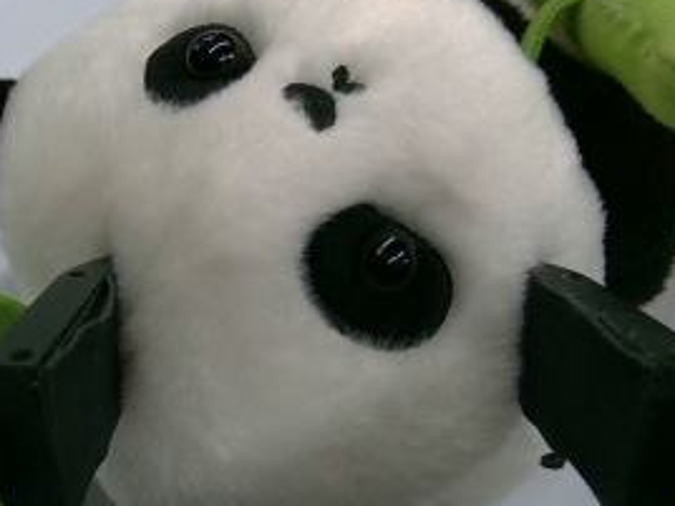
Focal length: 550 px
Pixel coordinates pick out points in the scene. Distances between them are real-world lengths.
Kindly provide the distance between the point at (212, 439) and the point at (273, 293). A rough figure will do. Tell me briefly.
About 23 mm apart.

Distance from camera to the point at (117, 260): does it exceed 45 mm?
Yes

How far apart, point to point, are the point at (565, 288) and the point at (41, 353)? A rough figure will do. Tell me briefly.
roughly 69 mm

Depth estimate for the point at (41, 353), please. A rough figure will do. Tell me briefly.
59 mm or so.

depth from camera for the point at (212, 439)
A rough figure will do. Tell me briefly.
I'd estimate 77 mm.

